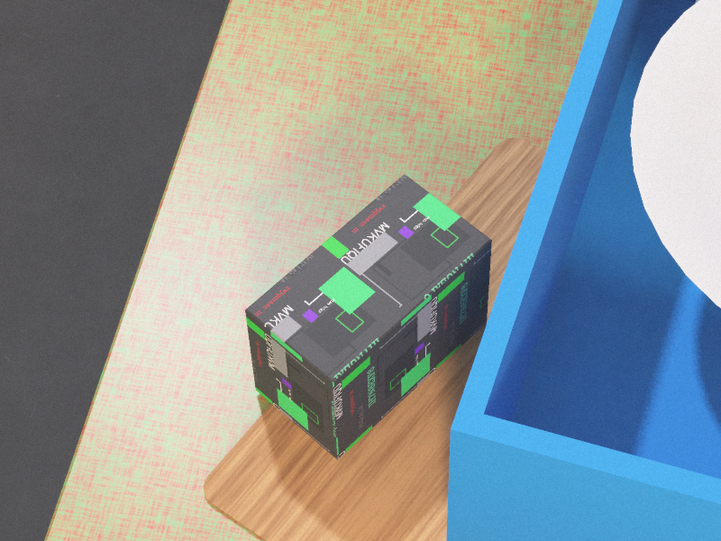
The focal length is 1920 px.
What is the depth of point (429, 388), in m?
1.015
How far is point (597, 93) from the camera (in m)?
1.002
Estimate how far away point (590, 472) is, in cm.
85.5
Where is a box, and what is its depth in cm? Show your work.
Position in the image: (369, 315)
Edges: (271, 402), (468, 222)
Size in the image = √((468 − 271)² + (402 − 222)²) = 267 px
Real size ≈ 14.0 cm
Distance = focal length × real size / size in the image = 1920 × 14.0 / 267 = 100.7 cm
